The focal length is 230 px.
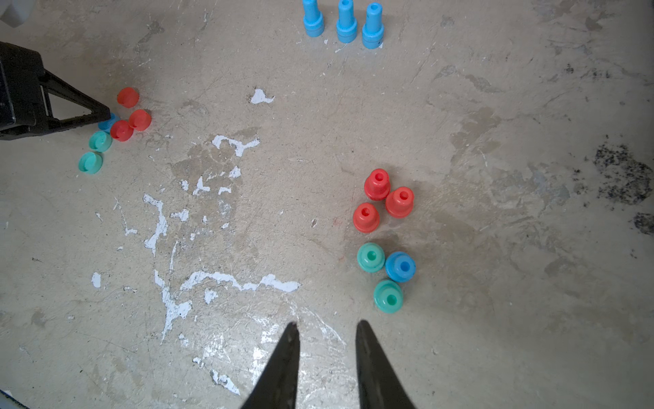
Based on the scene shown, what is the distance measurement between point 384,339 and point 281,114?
25.3 cm

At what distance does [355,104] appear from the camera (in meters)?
0.273

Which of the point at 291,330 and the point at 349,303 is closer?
the point at 291,330

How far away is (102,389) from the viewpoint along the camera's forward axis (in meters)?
0.231

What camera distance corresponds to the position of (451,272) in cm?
21.5

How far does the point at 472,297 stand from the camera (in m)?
0.208

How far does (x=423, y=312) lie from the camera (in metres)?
0.210

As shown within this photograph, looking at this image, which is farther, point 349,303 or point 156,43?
point 156,43

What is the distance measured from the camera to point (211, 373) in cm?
22.1

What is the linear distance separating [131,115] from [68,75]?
0.157m

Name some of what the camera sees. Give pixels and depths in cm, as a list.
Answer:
- upright blue stamp [400, 267]: 18.9 cm

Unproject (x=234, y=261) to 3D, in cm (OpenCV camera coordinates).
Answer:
(-9.6, 5.7, 24.5)

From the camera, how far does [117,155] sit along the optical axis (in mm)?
299

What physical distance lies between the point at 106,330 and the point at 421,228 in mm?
345

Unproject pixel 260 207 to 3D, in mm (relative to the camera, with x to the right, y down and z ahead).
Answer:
(-72, 3, 256)

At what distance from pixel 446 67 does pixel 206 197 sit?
1.029 ft

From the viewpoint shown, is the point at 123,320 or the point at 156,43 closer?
the point at 123,320

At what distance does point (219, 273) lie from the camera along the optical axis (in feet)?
0.801
